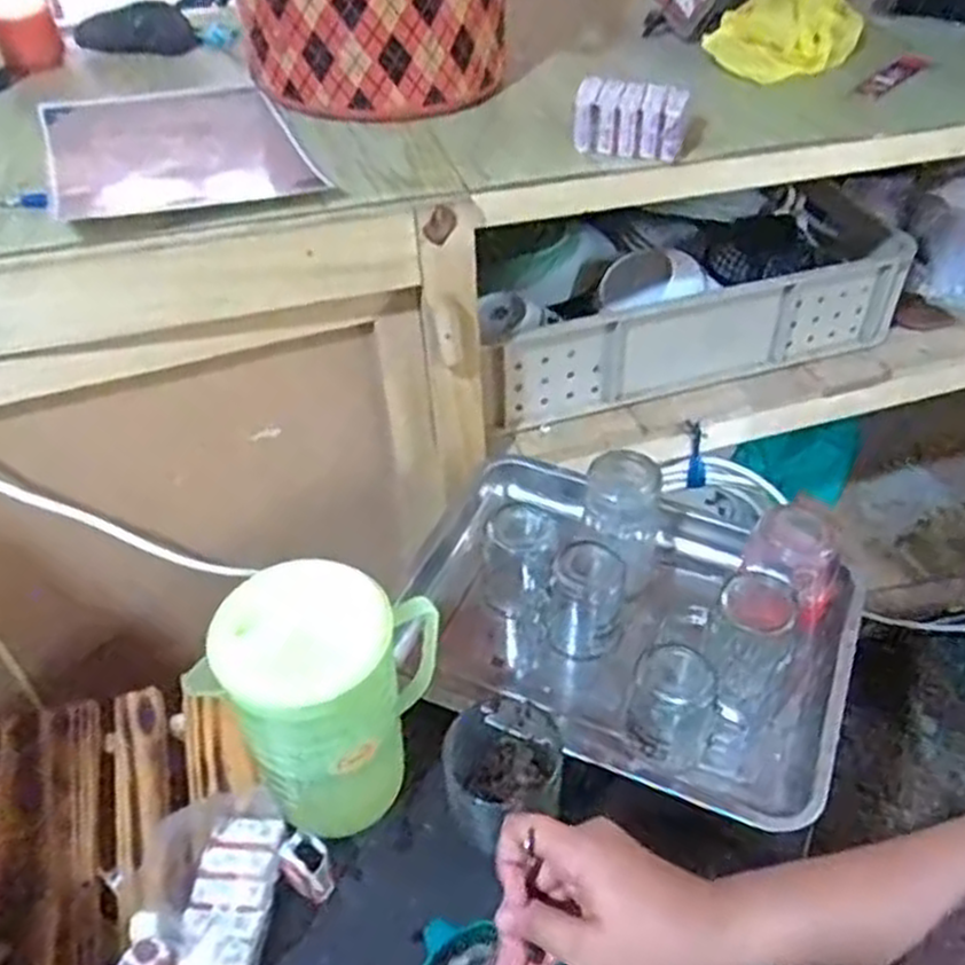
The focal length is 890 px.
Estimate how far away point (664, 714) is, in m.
0.66
